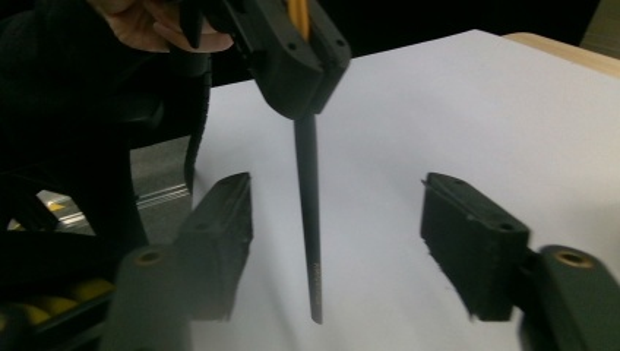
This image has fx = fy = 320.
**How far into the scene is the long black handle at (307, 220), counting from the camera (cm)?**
13.1

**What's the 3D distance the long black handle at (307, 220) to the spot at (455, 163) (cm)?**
22.0

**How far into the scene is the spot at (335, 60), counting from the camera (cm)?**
9.5

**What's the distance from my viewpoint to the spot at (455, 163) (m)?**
0.299

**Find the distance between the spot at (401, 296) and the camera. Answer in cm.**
20.6

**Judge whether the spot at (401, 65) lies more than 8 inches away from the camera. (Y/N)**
Y.

